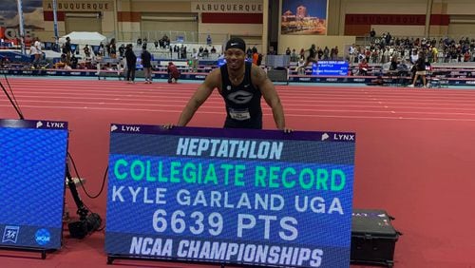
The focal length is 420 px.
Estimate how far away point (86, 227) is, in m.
4.004
